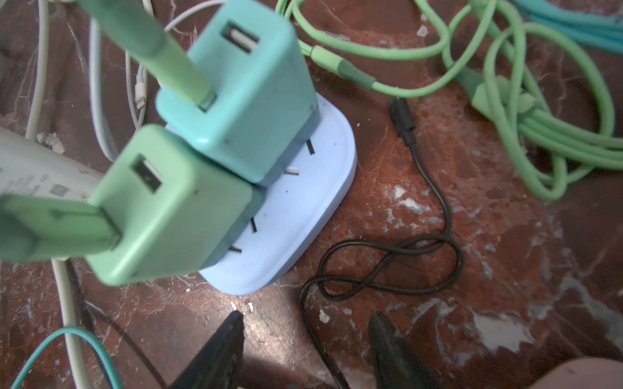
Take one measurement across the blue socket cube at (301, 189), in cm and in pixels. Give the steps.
True size: about 8.6 cm
Endpoints: (232, 295), (347, 120)
Size in the image = sqrt((347 - 232)^2 + (295 - 120)^2) = 209 px
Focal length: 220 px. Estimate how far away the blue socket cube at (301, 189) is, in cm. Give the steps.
Distance from the camera = focal length * true size / size in the image = 220 * 8.6 / 209 = 9.1 cm
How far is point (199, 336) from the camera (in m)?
0.132
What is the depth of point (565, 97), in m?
0.104
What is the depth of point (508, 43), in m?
0.105
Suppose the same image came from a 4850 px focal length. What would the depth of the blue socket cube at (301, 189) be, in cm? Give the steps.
Distance from the camera = focal length * true size / size in the image = 4850 * 8.6 / 209 = 199.6 cm
